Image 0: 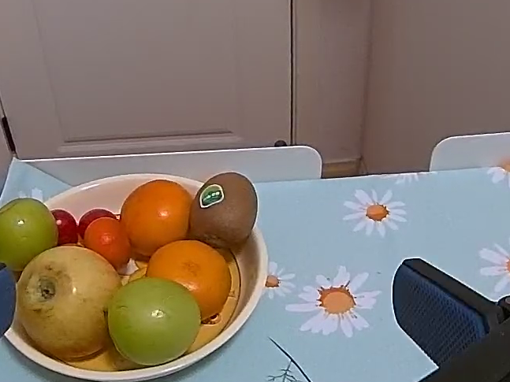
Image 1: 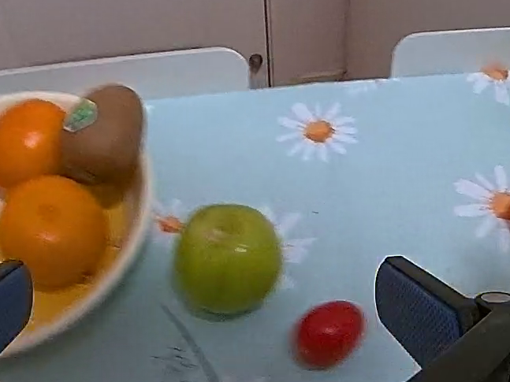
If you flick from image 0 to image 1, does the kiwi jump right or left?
left
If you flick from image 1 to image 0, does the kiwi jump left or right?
right
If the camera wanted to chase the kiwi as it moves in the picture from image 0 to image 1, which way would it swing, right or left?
left
